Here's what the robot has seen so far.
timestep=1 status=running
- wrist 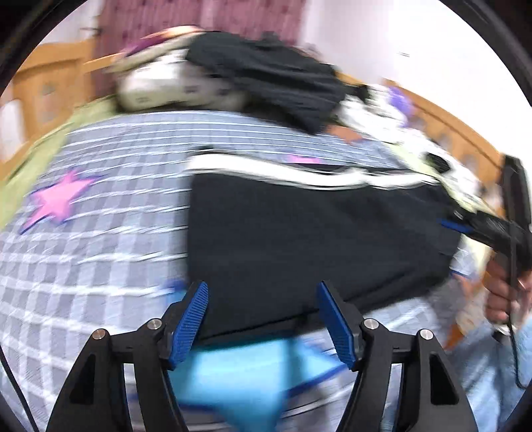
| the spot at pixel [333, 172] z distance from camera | 0.33 m |
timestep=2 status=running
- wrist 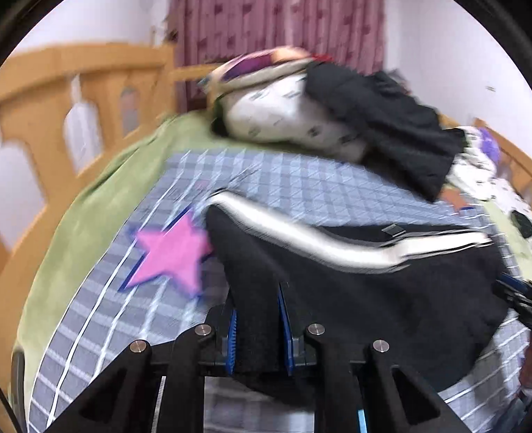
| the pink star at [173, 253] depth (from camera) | 0.28 m |
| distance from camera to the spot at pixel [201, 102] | 1.53 m |
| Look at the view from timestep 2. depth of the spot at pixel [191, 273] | 0.25 m |
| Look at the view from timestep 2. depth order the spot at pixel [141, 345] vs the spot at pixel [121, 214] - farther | the spot at pixel [121, 214] |
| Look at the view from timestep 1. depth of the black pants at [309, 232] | 0.22 m |
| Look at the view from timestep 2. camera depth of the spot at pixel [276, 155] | 0.49 m |
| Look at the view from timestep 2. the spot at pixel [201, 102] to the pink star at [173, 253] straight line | 1.65 m |
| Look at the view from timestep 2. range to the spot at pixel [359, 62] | 1.79 m |
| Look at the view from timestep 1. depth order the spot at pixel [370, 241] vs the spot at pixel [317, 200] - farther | the spot at pixel [317, 200] |
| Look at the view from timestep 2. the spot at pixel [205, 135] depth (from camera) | 0.69 m |
